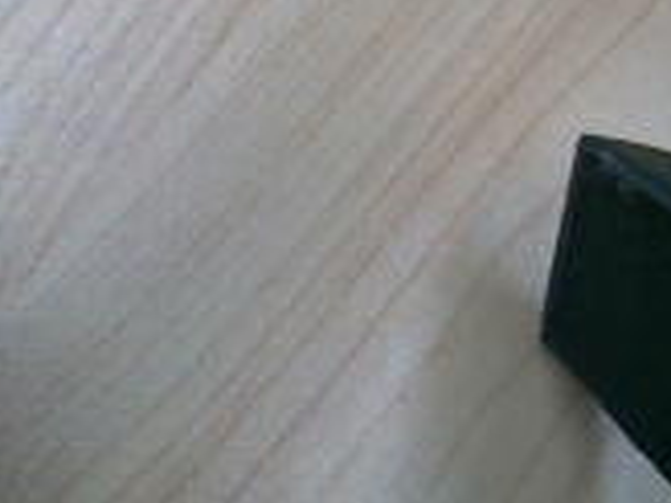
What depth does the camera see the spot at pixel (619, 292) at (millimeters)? 83 mm
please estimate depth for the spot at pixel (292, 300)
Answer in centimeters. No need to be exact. 10 cm
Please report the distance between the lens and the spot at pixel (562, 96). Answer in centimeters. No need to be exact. 12 cm
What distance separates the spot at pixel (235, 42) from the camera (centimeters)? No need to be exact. 11 cm
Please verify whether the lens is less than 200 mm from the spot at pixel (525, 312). yes
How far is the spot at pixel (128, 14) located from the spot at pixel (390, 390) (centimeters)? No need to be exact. 6 cm
